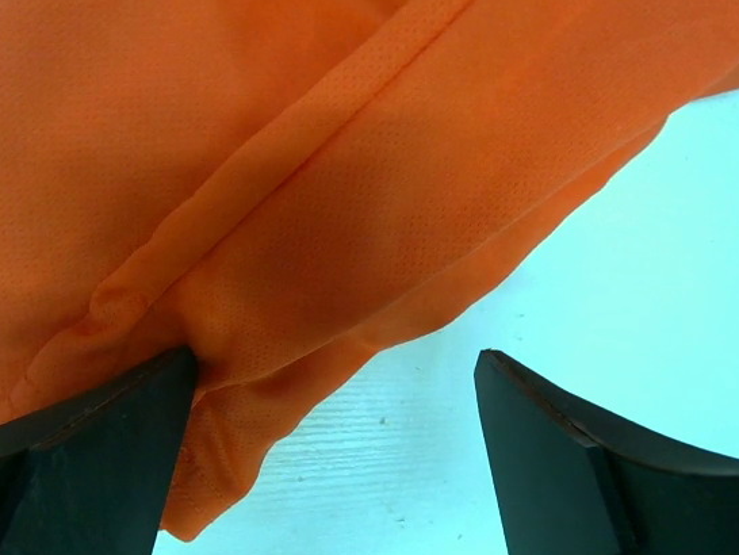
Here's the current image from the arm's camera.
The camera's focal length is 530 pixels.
How distant is point (85, 141) from point (631, 542) (inches)? Format: JSON
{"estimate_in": 5.0}
How distant is point (493, 309) from point (52, 213) (inches)? Format: JSON
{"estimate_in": 5.5}
How distant is point (738, 221) from point (685, 43) (inches)? Format: JSON
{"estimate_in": 3.7}
Which is the more distant of point (631, 542) and point (85, 141)? Format: JSON
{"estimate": "point (85, 141)"}
Report the depth value at point (428, 53). [inches] Format: JSON
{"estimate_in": 5.3}
